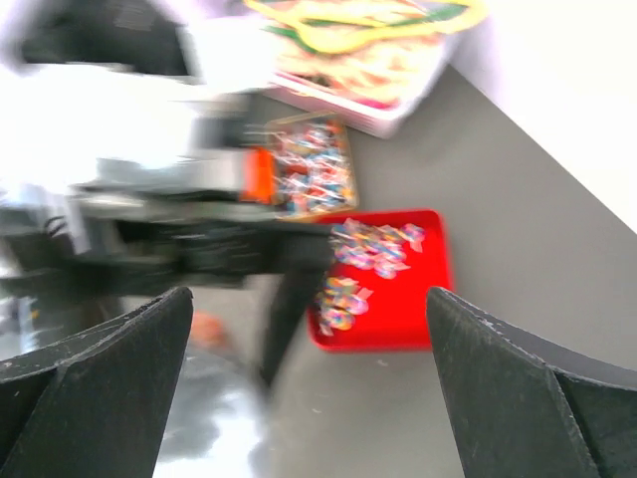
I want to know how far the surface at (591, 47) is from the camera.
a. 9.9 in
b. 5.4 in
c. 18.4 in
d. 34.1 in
c.
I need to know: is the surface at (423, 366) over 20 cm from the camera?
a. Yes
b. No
a.
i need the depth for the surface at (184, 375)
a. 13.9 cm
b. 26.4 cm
a.
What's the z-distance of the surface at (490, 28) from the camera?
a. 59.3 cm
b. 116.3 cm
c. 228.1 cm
a.
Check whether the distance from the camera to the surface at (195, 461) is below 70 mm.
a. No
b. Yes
a.
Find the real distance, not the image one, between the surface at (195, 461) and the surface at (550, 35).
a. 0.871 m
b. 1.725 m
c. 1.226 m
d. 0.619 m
d.
